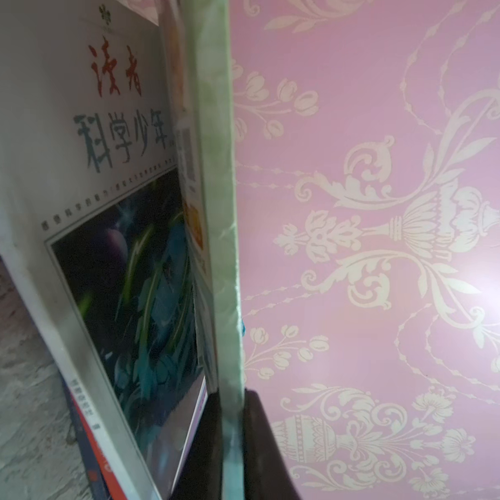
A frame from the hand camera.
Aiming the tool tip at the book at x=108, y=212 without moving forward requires 5.4 cm to the left and 4.5 cm up.
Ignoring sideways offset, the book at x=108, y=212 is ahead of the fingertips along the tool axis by 5.2 cm.
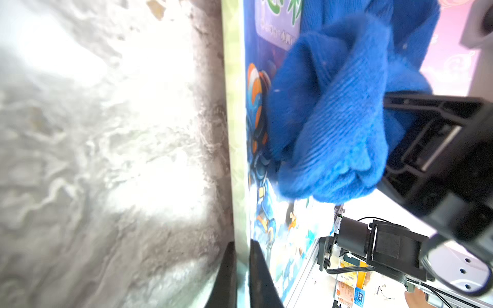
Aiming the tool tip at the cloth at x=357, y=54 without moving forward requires 4.4 cm to the right and 8.9 cm up.
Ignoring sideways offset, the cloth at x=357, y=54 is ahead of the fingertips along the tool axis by 1.5 cm.
